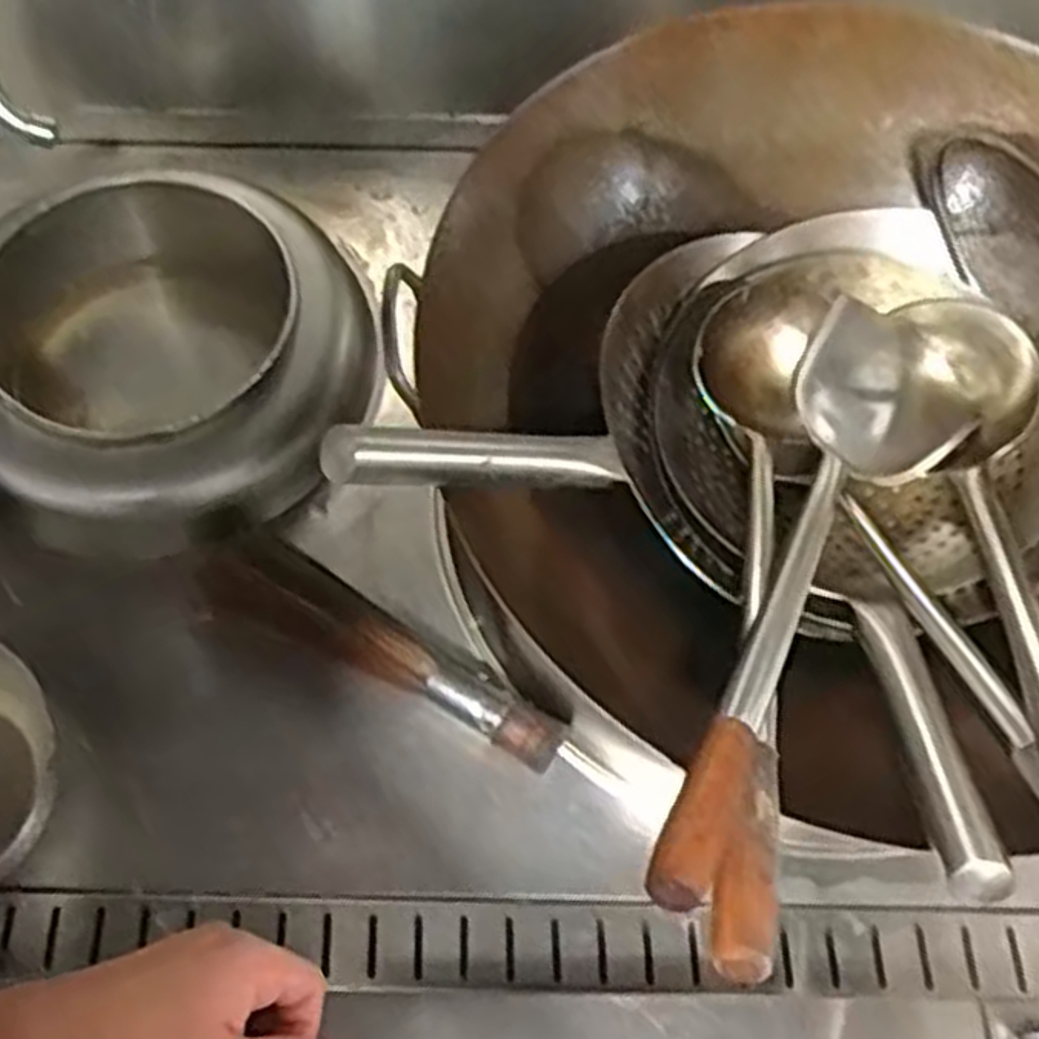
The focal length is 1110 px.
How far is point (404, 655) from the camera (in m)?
0.776
